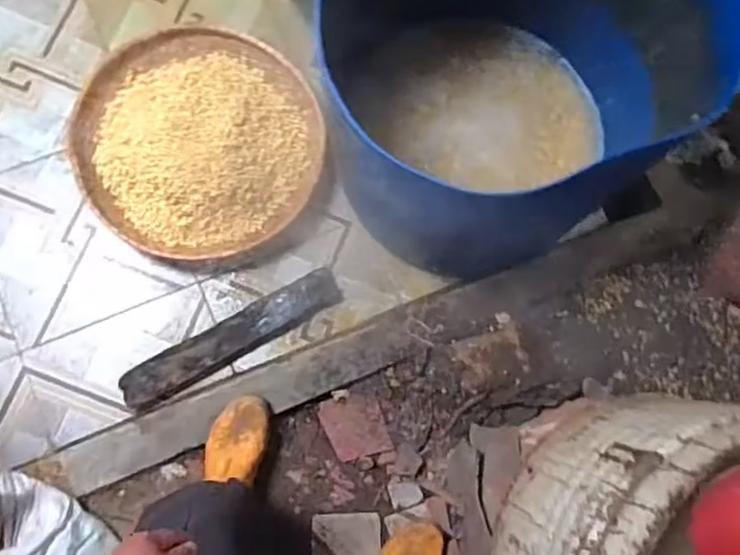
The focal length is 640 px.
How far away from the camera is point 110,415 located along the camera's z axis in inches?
54.73

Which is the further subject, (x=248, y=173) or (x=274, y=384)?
(x=248, y=173)

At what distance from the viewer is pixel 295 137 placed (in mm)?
1495

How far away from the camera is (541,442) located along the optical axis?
1.12 metres

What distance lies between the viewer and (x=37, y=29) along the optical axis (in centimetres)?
152.1

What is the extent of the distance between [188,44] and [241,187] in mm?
401

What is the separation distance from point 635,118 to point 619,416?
2.201 feet

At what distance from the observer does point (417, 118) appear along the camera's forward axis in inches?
53.05

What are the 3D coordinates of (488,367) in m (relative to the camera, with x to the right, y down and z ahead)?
(0.238, 0.181, 1.289)

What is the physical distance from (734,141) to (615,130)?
0.935ft

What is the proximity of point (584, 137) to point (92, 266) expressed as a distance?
44.82 inches

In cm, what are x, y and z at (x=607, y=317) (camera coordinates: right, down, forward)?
(49.7, 8.4, 134.9)

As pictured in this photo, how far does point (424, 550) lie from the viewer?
1.23 meters

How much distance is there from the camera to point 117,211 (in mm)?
1426

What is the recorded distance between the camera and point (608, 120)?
141.4 cm

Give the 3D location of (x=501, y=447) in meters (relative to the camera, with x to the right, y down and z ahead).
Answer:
(0.242, 0.312, 1.183)

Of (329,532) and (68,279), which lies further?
(68,279)

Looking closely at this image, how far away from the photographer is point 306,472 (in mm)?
1299

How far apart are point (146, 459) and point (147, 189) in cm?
56.7

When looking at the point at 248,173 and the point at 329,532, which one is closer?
the point at 329,532

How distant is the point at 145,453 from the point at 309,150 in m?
0.75
